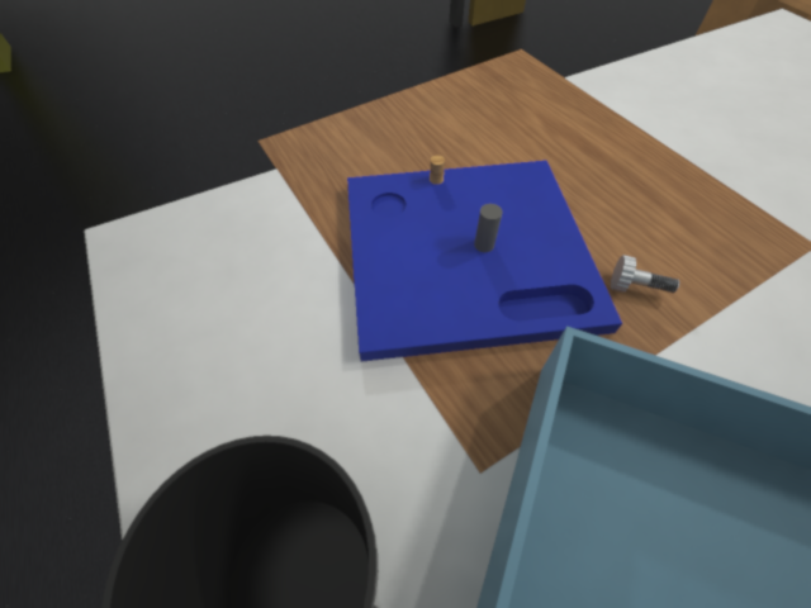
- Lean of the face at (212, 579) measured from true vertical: 7 degrees
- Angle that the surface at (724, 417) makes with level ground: 90 degrees
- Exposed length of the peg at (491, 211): 4 centimetres
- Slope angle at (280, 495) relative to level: 83 degrees
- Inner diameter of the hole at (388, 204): 3 centimetres
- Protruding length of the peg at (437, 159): 2 centimetres
